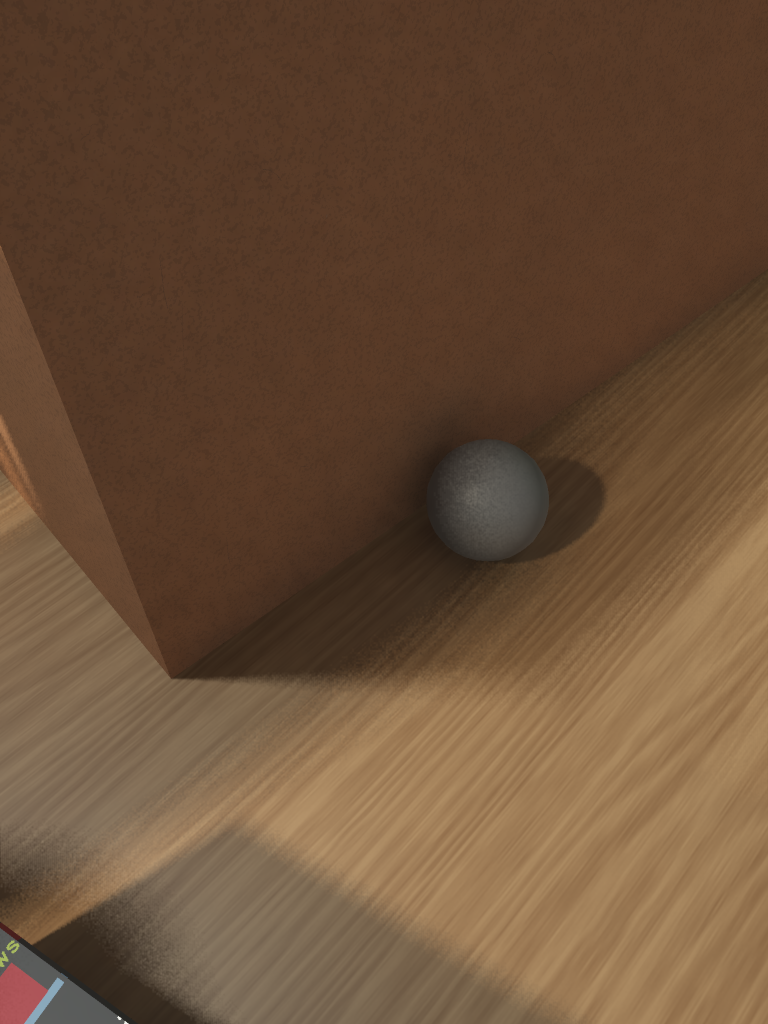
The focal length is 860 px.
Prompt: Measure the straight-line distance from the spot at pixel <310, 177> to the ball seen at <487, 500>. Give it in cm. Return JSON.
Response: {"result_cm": 11.2}

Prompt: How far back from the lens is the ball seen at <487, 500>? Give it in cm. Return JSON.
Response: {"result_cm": 26.0}

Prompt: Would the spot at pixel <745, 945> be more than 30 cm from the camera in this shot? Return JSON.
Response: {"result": false}

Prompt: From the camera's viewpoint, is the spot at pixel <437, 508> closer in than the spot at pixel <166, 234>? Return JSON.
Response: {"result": false}

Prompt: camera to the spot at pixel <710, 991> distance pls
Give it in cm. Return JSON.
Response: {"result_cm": 20.3}

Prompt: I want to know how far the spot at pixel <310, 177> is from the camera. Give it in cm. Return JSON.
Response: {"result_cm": 18.7}

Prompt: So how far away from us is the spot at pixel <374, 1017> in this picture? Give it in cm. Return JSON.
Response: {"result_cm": 20.0}

